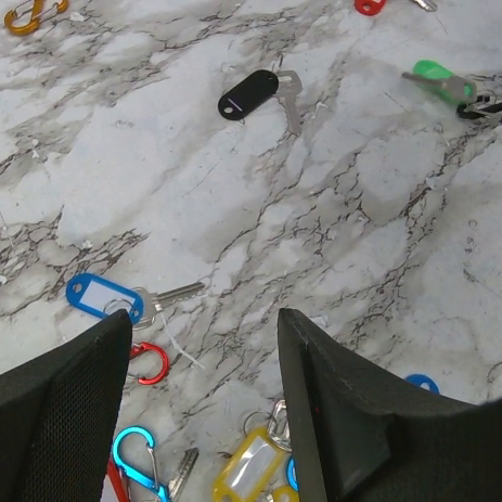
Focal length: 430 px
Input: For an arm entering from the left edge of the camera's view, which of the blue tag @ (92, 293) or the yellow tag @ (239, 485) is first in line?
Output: the blue tag
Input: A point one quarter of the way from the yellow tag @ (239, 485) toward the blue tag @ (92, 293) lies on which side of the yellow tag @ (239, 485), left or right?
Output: left
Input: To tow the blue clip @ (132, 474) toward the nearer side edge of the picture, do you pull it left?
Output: yes
